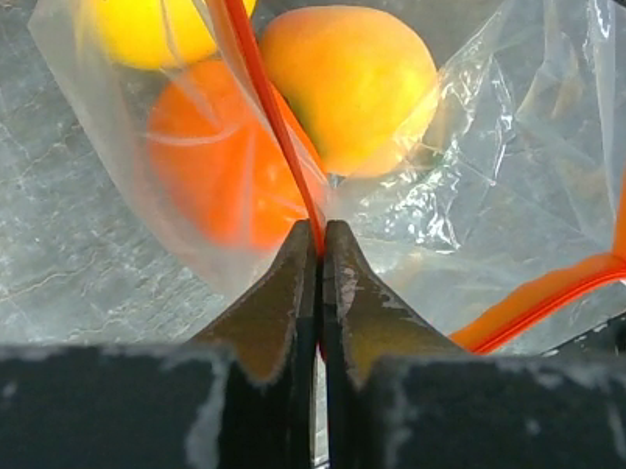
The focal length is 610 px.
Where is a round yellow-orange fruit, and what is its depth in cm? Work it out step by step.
Pixel: (354, 70)
Endpoints: (296, 116), (422, 41)
Size in pixels = sqrt((422 - 296)**2 + (116 - 41)**2) = 147 px
True size ~ 6.5 cm
Depth = focal length * true size / size in pixels = 610 * 6.5 / 147 = 27.0 cm
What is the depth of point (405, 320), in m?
0.09
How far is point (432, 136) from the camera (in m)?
0.36
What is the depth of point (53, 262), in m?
0.29
